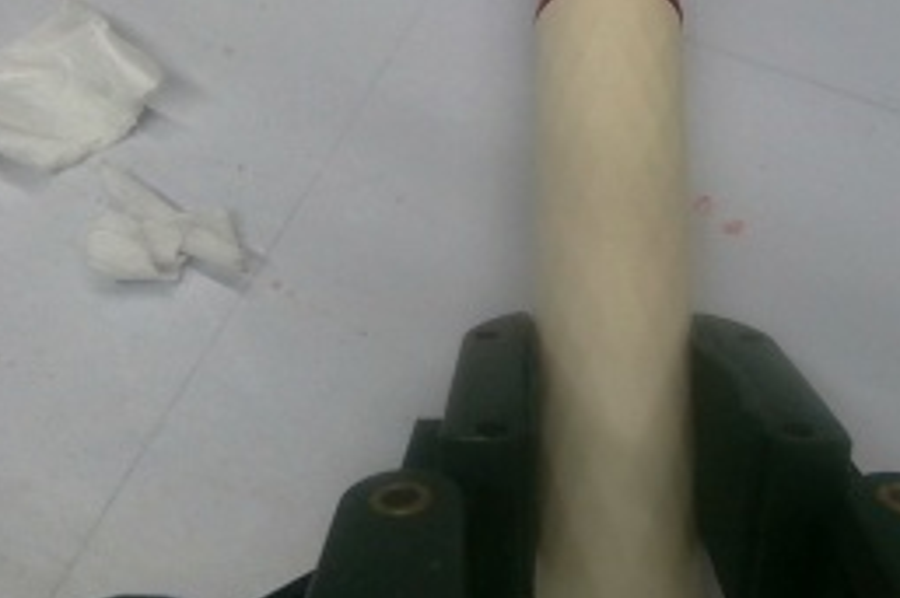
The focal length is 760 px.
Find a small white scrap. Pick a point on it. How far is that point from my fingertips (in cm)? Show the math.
Where the fingertips would meet: pixel (608, 404), depth ≈ 11.2 cm
Small white scrap: pixel (145, 239), depth ≈ 12.4 cm
Forward = object depth - fingertip depth = 12.4 - 11.2 = 1.2 cm
Right of the fingertips ≈ -7.5 cm
Down from the fingertips ≈ -2.6 cm
Distance = √(forward² + right² + down²) = √(1.2² + (-7.5)² + (-2.6)²) = 8.0 cm
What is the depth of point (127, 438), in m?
0.112
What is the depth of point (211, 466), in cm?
11.1
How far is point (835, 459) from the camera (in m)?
0.072
